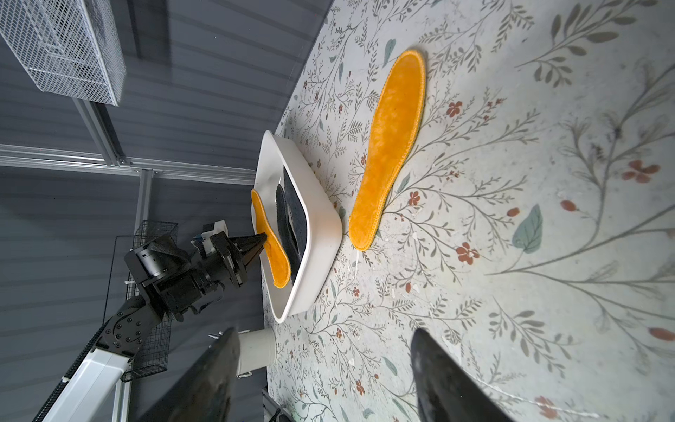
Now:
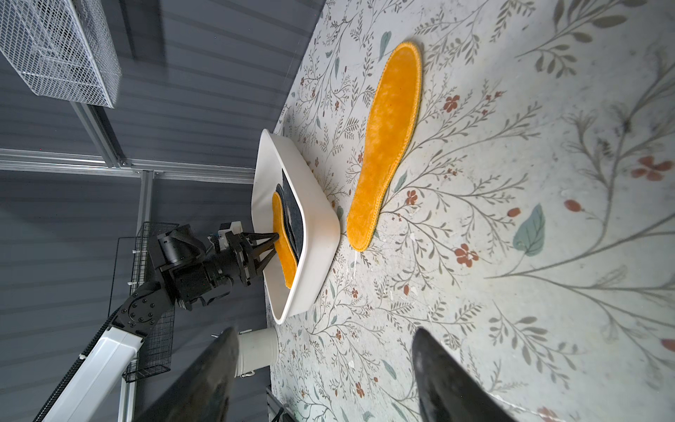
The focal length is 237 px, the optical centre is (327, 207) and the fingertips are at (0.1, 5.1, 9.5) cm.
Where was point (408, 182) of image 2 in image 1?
[411, 184]
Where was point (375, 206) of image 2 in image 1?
[378, 207]
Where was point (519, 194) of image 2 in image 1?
[518, 195]
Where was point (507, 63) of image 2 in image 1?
[508, 72]
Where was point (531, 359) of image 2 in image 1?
[528, 350]
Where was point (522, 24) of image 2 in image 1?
[522, 36]
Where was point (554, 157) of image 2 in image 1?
[551, 160]
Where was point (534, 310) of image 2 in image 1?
[532, 304]
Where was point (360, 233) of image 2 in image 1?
[362, 233]
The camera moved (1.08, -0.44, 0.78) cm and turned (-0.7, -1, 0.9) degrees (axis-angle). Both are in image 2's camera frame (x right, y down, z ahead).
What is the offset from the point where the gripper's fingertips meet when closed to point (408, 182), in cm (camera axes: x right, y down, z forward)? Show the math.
Match in image 1: (411, 184)
Lens distortion: small
Corrected for the turn = (411, 184) rotated by (0.7, 1, -0.9) degrees = (415, 180)
Disparity in x = 415 - 408 = 7 px, too small to triangulate
Estimated depth ≈ 25.9 cm
Right of the camera ≈ 8.9 cm
Down from the camera ≈ -2.5 cm
Offset = (right, down, depth) - fingertips = (8.9, -2.5, 25.9) - (0.1, 5.1, 9.5) = (8.8, -7.6, 16.4) cm
Is that point where the fingertips would close? no
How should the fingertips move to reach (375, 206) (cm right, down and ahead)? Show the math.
Match in image 1: (378, 207)
Lens distortion: small
Corrected for the turn = (378, 207) rotated by (0.7, 1, -0.9) degrees = (382, 203)
Disparity in x = 382 - 375 = 7 px, too small to triangulate
Estimated depth ≈ 29.6 cm
Right of the camera = (x - centre x) · depth / focal length = (375 - 327) · 29.6 / 237 = 6.0 cm
Down from the camera = (y - centre y) · depth / focal length = (206 - 207) · 29.6 / 237 = -0.1 cm
Offset = (right, down, depth) - fingertips = (6.0, -0.1, 29.6) - (0.1, 5.1, 9.5) = (5.9, -5.2, 20.1) cm
Is that point where the fingertips would close? no
